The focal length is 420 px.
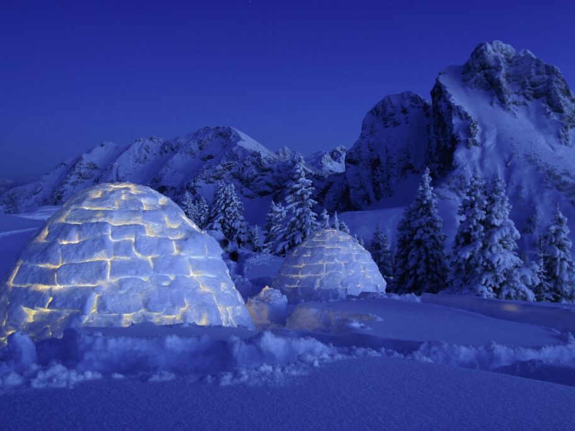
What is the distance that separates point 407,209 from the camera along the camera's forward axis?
24.8 m

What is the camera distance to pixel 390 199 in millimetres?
71217

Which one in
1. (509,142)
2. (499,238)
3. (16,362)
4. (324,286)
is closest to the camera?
(16,362)

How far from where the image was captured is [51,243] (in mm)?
4602

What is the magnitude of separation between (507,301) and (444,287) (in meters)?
15.8

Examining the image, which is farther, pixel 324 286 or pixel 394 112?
pixel 394 112

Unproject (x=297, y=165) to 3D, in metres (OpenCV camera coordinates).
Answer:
(0.64, -3.23, 26.63)

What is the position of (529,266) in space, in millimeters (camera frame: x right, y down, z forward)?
(10544, 2227, 18351)

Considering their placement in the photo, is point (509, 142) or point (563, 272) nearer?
point (563, 272)

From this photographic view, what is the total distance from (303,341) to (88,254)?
2.60 metres

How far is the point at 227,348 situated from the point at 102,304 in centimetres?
186

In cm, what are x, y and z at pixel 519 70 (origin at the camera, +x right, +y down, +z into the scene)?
(3665, -2282, 6651)

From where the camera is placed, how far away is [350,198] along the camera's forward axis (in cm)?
7883

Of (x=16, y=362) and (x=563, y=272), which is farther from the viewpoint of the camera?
(x=563, y=272)

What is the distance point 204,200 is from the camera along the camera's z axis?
152 feet

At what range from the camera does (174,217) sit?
520 centimetres

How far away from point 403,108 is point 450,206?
37360mm

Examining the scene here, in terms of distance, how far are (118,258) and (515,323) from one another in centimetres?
521

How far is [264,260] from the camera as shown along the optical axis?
881 inches

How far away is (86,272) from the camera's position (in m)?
4.32

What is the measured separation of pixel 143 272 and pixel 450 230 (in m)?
42.3

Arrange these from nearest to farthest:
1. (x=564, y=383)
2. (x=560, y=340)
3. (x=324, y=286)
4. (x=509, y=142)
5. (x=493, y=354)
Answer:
(x=564, y=383)
(x=493, y=354)
(x=560, y=340)
(x=324, y=286)
(x=509, y=142)

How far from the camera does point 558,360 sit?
172 inches
